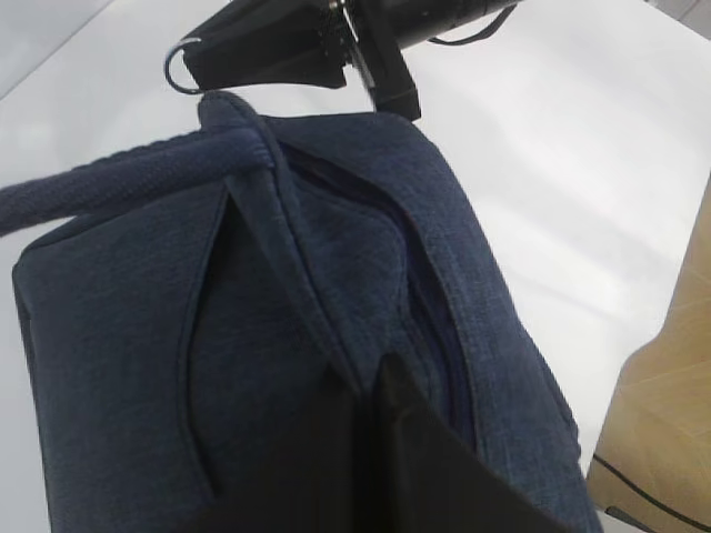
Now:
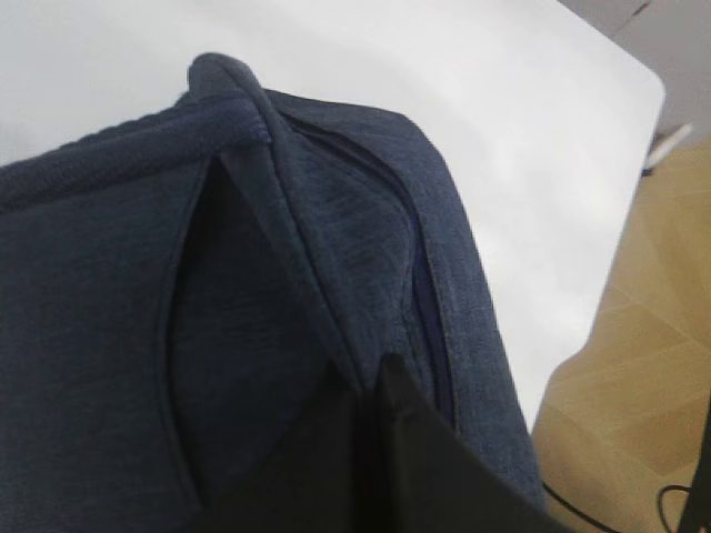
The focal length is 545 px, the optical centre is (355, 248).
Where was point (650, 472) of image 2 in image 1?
out of view
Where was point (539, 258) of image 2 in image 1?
[606, 246]
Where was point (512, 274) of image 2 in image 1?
[578, 263]
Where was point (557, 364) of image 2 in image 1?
[628, 352]
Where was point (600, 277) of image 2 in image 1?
[673, 263]
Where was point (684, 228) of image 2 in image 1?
out of view
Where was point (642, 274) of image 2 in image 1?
out of view
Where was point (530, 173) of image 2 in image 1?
[594, 162]
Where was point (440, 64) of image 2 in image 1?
[498, 61]
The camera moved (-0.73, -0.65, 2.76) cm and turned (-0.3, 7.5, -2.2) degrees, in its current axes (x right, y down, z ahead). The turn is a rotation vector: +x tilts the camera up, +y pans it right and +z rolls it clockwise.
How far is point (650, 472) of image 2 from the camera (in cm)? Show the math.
Same point in image 1: out of view, so can't triangulate
Depth ≈ 148.9 cm
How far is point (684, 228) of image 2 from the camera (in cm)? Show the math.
Same point in image 1: out of view, so can't triangulate
Depth ≈ 188.0 cm
